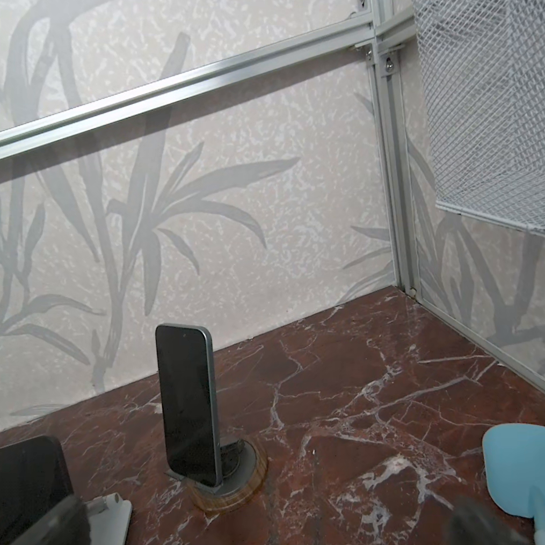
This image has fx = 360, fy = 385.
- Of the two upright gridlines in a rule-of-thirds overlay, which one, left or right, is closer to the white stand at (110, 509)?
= left
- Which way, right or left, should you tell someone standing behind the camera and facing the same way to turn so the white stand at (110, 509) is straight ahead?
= left
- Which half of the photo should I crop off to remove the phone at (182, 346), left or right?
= left
